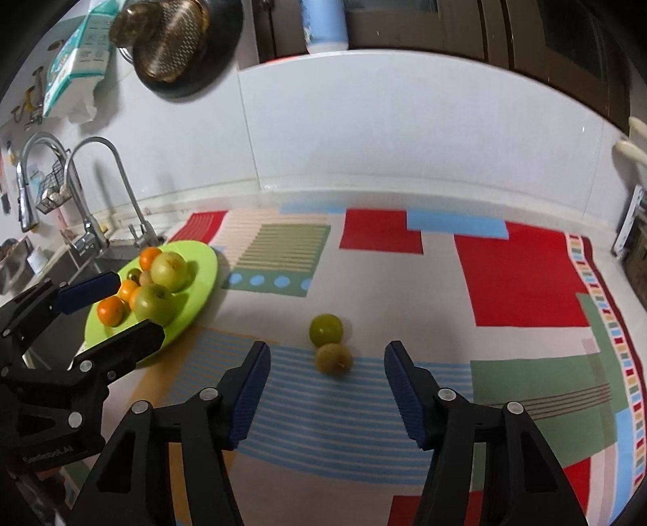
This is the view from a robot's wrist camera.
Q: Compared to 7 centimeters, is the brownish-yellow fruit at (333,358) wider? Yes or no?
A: No
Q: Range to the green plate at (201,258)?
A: Roughly 29.7 centimeters
